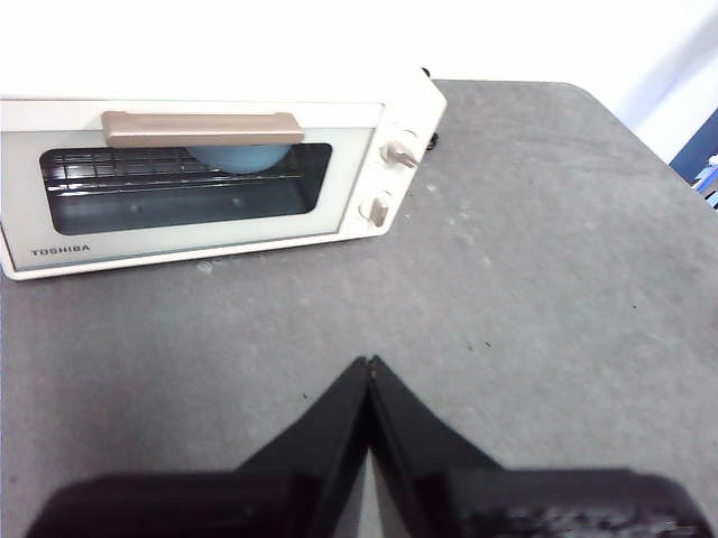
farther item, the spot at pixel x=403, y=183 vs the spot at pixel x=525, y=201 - The spot at pixel x=525, y=201
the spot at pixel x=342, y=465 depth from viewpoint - 8.8cm
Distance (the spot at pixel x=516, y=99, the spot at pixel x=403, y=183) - 55.5cm
